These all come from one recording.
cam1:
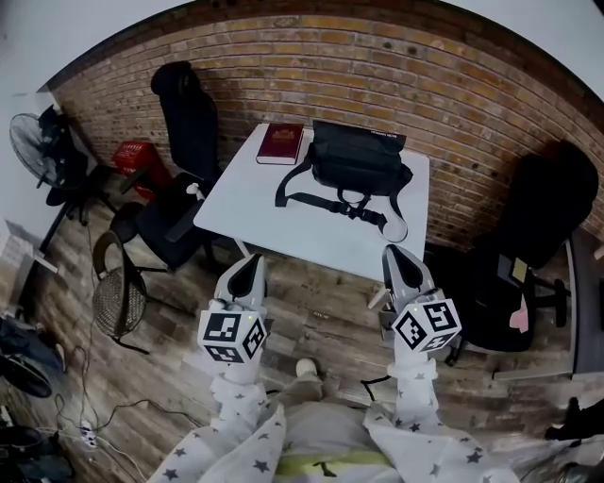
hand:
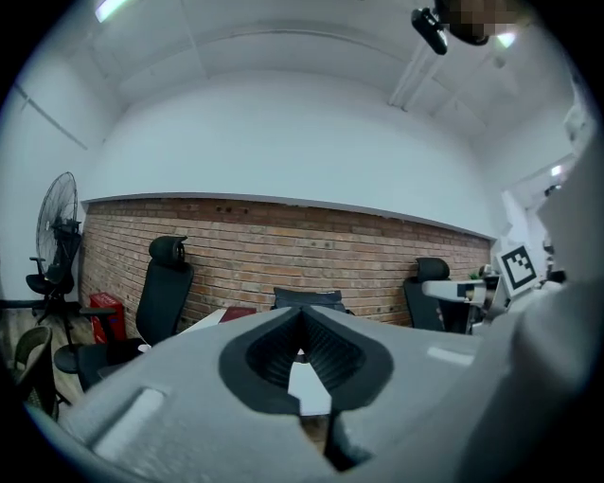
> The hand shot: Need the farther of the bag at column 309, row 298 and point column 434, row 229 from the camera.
point column 434, row 229
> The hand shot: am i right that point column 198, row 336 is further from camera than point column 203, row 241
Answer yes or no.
No.
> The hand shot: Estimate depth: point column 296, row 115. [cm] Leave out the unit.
86.3
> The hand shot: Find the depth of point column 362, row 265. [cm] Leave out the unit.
88.6
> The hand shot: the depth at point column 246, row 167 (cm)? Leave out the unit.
76.6
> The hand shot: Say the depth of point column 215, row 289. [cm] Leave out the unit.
77.7
